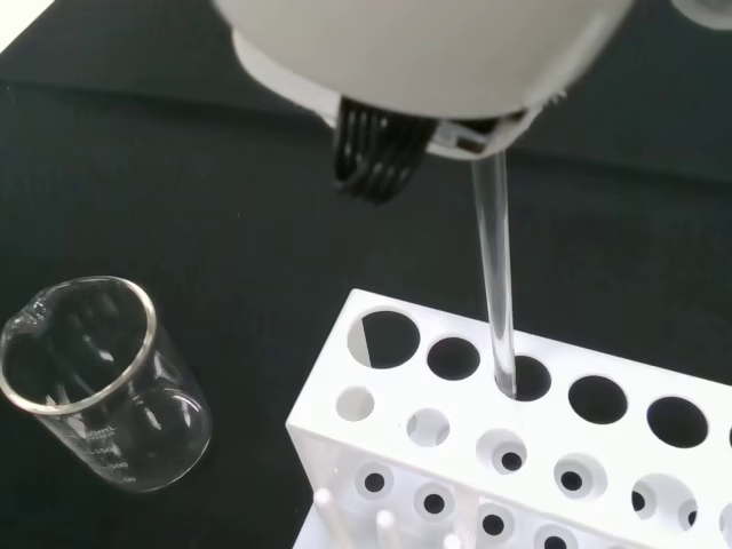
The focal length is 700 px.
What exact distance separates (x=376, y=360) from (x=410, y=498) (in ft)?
0.275

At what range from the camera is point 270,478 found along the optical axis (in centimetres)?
36.1

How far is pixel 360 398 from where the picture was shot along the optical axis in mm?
290

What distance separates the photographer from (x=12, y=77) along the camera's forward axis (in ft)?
1.986

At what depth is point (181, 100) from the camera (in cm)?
56.2

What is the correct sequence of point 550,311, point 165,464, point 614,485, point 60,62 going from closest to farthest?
point 614,485 → point 165,464 → point 550,311 → point 60,62

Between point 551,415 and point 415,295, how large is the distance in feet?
0.536

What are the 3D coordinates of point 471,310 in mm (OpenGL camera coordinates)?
(60, -20, -411)

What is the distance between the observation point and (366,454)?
273 millimetres

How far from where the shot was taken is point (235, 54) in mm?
593

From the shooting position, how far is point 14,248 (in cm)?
47.9

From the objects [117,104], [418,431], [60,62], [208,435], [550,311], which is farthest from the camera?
[60,62]

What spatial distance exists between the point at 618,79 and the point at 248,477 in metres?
0.386

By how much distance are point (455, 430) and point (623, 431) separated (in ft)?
0.204

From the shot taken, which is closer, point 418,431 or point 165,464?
point 418,431

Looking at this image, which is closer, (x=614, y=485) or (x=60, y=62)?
(x=614, y=485)

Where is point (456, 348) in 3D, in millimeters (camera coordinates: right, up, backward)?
(50, -42, -399)

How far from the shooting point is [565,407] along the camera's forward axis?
10.68 inches

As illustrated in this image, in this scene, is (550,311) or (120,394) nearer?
(120,394)

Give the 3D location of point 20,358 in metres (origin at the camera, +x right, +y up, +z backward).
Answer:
(-0.156, -0.037, -0.314)

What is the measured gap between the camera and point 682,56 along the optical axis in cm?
53.1

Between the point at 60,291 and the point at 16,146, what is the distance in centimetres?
27.5

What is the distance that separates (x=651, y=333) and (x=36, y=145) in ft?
1.513
